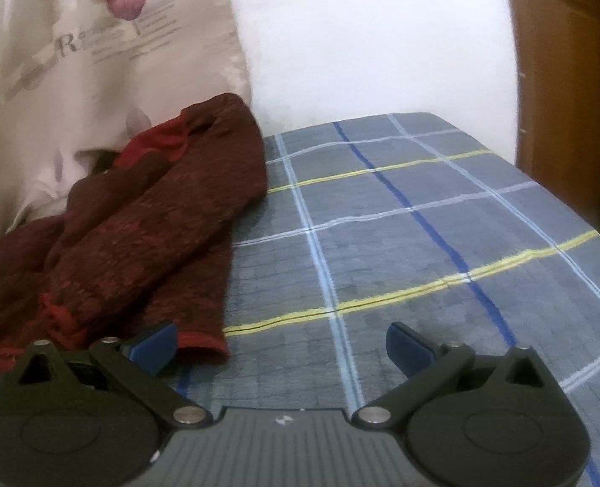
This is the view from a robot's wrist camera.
The camera sees the dark red sweater at (x=139, y=237) at a depth of twenty-two centimetres.
The camera sees the blue plaid sheet at (x=435, y=237) at a depth of twenty-six centimetres.
The camera sees the surface at (x=505, y=244) at a depth of twenty-three centimetres.
The camera sees the beige printed curtain at (x=76, y=72) at a depth of thirty-eight centimetres.
